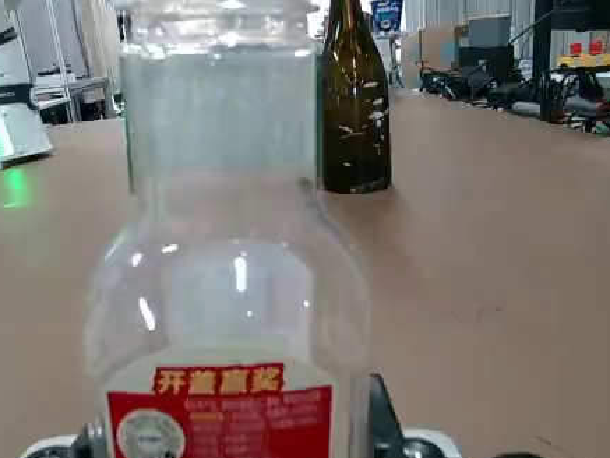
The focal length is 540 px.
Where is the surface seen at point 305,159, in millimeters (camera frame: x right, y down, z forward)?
(0, -14, 111)

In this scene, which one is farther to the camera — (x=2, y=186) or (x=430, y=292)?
(x=2, y=186)

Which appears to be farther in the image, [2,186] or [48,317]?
[2,186]

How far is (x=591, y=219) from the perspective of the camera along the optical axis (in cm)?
48.9

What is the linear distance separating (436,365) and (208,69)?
24.6cm

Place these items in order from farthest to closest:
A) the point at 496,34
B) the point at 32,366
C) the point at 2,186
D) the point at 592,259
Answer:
1. the point at 496,34
2. the point at 2,186
3. the point at 592,259
4. the point at 32,366

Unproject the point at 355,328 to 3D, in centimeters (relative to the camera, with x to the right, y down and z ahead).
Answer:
(1.0, 2.0, 11.0)

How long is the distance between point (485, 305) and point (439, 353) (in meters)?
0.067

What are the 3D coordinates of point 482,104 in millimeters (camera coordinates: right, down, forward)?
(427, -302, 1305)

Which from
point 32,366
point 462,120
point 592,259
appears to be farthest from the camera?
point 462,120

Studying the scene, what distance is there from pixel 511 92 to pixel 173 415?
4.259ft

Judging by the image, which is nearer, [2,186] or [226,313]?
[226,313]

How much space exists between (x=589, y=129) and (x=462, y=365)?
0.724 metres

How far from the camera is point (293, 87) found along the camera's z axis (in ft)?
0.345

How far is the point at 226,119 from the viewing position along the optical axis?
0.336 feet

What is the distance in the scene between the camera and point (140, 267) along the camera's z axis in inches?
4.07

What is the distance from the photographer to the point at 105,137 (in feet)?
4.292

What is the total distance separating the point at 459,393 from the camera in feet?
0.913

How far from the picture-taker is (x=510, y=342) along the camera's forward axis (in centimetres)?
31.8

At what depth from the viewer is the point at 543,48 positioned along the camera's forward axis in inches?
53.67

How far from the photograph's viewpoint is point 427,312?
0.359 meters

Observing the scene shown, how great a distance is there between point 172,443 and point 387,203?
0.513 m

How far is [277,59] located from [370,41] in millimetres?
542
